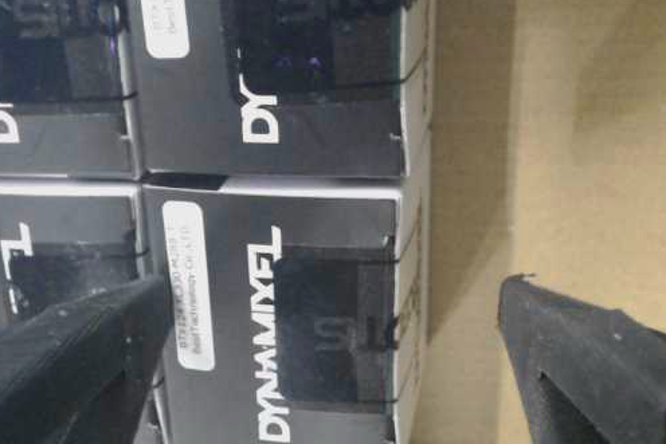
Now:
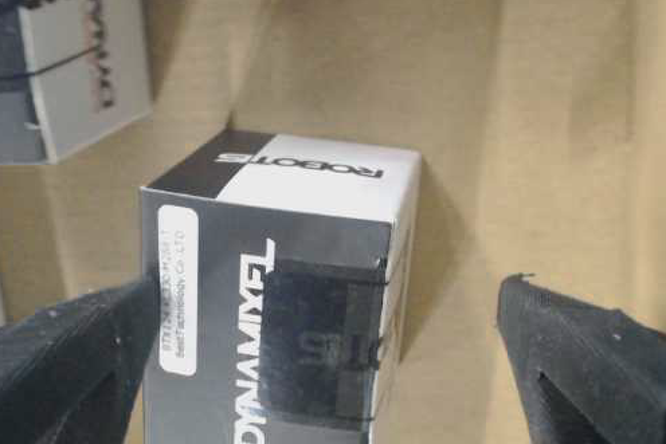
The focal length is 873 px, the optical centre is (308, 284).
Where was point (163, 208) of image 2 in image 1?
moved
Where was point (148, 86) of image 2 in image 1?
[434, 91]
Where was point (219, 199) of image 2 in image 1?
moved
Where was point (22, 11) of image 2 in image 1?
[404, 13]
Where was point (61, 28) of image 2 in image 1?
[416, 31]
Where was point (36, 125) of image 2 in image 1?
[399, 135]
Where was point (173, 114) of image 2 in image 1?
[457, 122]
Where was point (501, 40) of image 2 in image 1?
out of view
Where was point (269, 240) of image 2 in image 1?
moved
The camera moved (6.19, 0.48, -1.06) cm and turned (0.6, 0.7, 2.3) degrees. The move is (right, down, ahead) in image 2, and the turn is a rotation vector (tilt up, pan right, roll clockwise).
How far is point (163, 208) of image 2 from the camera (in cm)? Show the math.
In image 1: it moved, so can't triangulate
Estimated depth ~ 15.5 cm
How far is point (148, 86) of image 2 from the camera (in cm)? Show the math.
In image 1: (434, 91)
Lens distortion: small
Corrected for the turn = (434, 91) rotated by (-0.6, -0.7, -2.3) degrees = (415, 96)
Disparity in x = 415 - 148 = 267 px
Pixels from centre = 415 - 308 = 107 px
Depth = (focal length * move right - pixels from centre * move ahead) / disparity = (873 * 6.19 - 107 * (-1.06)) / 267 = (5403.87 - (-113.42)) / 267 = 5517.29 / 267 = 20.7 cm
